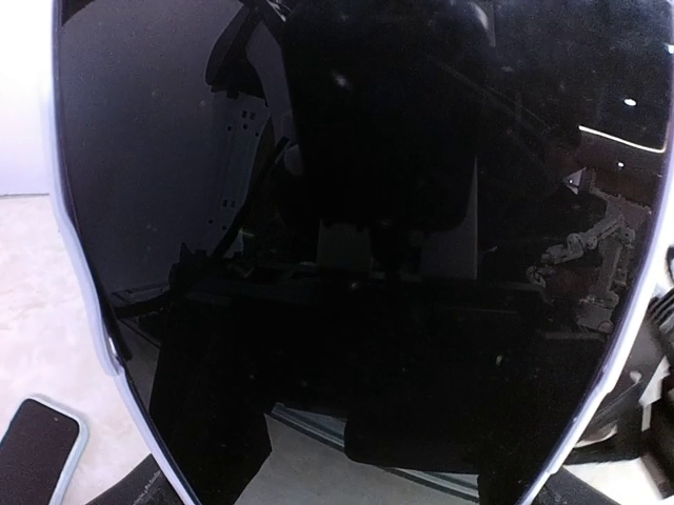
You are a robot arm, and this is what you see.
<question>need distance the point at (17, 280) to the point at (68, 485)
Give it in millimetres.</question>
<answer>Around 260mm.</answer>
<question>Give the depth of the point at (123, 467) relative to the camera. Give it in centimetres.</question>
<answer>21.6cm or so.</answer>
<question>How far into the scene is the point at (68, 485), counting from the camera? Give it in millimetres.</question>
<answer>Roughly 190mm.</answer>
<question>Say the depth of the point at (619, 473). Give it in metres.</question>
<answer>0.252m.</answer>
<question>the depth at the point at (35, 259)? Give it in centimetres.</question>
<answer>It's roughly 35.1cm from the lens.</answer>
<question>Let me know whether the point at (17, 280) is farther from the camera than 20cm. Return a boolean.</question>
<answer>True</answer>
